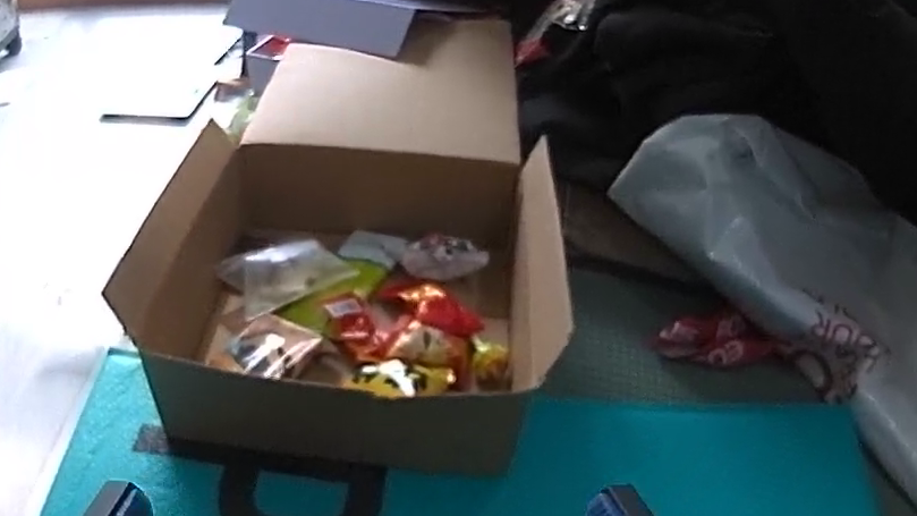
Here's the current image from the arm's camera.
1. Depth reading at the box at x=356, y=141 (cm)? Reply in plain English.
Roughly 55.8cm from the viewpoint.
2. Do you know how wide the box at x=356, y=141 is (cm)? Reply in plain English.
Just about 28.5cm.
